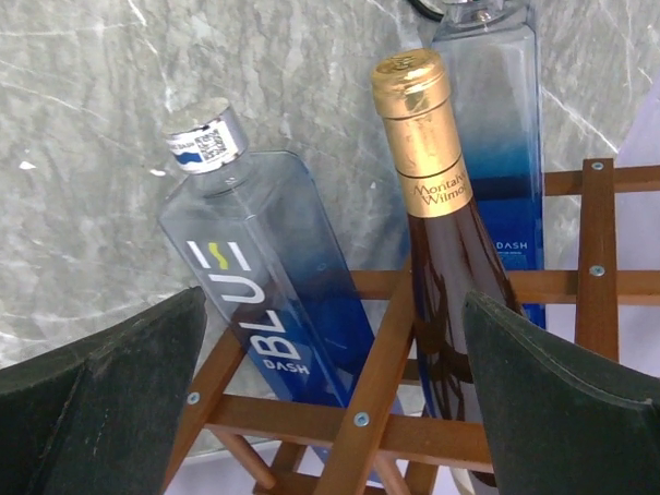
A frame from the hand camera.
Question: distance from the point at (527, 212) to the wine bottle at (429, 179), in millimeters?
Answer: 127 millimeters.

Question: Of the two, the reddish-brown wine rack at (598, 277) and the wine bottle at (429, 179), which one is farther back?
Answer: The reddish-brown wine rack.

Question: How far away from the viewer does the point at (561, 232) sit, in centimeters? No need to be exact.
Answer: 48 centimeters.

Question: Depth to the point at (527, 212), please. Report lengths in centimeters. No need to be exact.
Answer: 29 centimeters.

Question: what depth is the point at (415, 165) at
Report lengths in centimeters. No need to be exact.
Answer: 19 centimeters.

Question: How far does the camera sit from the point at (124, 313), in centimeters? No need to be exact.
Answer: 33 centimeters.

